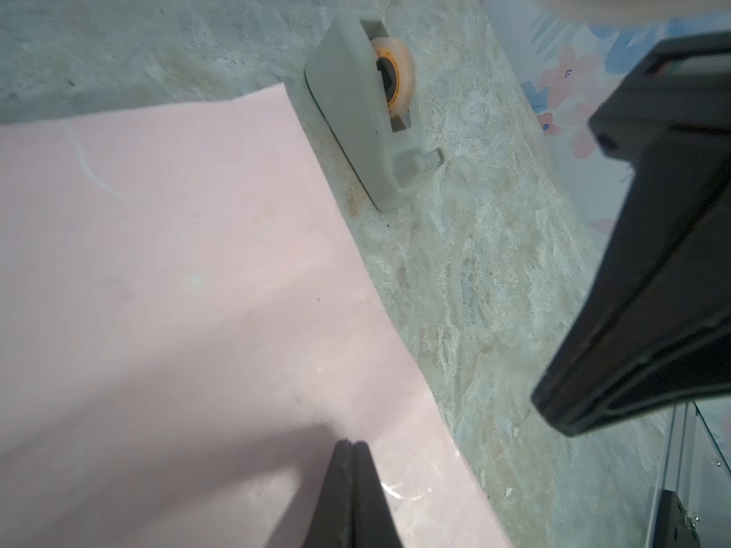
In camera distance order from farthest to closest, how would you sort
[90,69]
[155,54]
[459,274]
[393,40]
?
[459,274], [393,40], [155,54], [90,69]

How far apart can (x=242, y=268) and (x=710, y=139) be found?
12.3 cm

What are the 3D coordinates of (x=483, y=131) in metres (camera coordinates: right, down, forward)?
(0.136, -0.155, 0.366)

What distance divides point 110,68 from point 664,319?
0.813 ft

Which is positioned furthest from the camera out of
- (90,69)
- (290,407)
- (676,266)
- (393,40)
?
(393,40)

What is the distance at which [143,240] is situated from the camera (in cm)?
8.0

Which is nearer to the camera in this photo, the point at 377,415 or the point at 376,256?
the point at 377,415

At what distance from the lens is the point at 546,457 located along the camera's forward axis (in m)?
0.275

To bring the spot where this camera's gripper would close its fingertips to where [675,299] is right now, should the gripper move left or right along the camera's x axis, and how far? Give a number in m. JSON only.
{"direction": "right", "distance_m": 0.076}

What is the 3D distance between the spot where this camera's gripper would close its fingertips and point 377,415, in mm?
20

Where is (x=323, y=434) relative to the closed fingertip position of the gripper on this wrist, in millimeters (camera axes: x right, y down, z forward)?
(-10, -2, 9)

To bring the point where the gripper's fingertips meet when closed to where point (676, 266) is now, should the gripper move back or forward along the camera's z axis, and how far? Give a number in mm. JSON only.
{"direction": "back", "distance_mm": 18}

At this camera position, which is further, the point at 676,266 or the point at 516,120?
the point at 516,120

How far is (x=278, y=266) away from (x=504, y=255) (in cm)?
28.1

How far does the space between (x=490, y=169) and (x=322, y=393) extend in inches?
12.88

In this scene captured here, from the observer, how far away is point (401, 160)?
0.221 metres

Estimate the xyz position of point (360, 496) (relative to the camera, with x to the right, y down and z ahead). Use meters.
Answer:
(-0.001, 0.047, 0.069)

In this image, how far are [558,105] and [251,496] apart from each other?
23.44 inches

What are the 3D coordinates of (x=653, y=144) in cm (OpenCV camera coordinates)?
(7.7, -3.2, 8.6)

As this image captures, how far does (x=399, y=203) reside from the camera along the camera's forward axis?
0.240 m

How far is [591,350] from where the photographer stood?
8.7 cm

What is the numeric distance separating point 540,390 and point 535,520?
0.747 feet

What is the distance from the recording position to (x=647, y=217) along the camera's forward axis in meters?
0.082

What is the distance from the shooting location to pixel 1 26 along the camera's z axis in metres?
0.138

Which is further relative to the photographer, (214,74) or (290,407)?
(214,74)

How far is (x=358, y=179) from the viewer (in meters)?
0.236

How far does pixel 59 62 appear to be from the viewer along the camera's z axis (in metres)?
0.147
